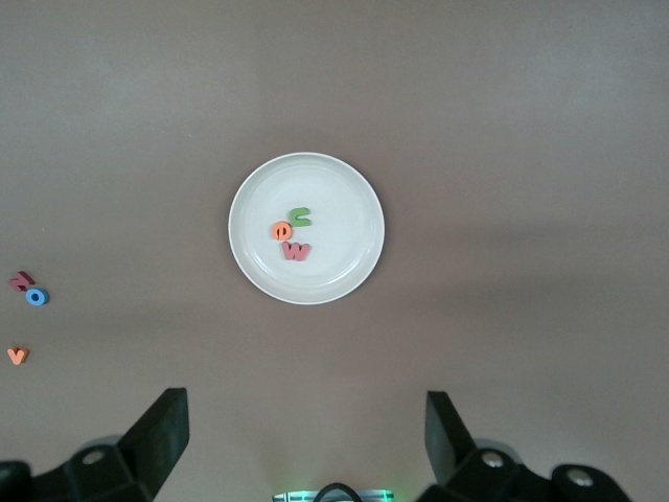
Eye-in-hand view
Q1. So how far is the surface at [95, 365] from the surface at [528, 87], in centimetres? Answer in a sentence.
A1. The segment joining the surface at [95, 365] and the surface at [528, 87] has a length of 70.7 centimetres.

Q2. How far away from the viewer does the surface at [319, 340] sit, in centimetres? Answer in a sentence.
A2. In this image, the depth of the surface at [319, 340] is roughly 58.5 centimetres.

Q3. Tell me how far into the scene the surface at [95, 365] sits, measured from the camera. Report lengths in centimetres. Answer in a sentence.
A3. The surface at [95, 365] lies at roughly 59.3 centimetres from the camera.

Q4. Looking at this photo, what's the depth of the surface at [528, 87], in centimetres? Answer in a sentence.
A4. Along the camera's viewing axis, the surface at [528, 87] is 49.7 centimetres out.

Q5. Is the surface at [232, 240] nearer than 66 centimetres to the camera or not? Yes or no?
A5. yes

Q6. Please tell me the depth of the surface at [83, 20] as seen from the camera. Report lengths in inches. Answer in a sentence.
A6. The camera sees the surface at [83, 20] at a depth of 18.6 inches.

